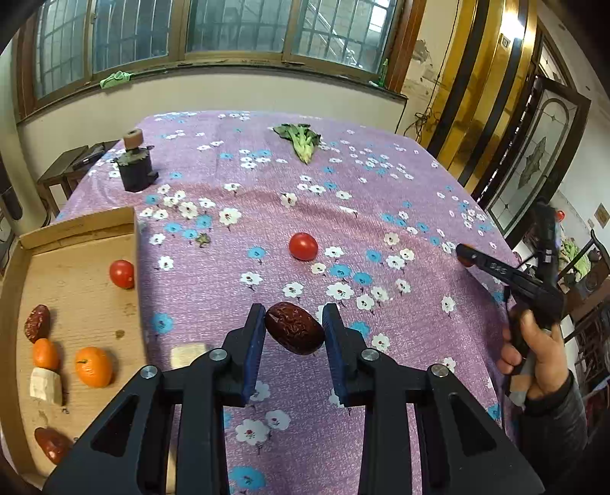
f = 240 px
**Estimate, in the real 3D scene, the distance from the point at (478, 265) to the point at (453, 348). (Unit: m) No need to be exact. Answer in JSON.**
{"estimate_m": 0.10}

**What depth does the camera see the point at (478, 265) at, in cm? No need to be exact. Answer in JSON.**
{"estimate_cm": 20}

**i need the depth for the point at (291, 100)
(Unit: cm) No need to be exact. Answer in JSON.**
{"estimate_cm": 112}

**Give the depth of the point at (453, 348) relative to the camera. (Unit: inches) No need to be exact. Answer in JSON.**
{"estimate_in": 8}

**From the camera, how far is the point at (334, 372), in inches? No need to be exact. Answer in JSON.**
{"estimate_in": 3}

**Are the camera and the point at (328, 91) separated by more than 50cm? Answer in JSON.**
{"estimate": true}

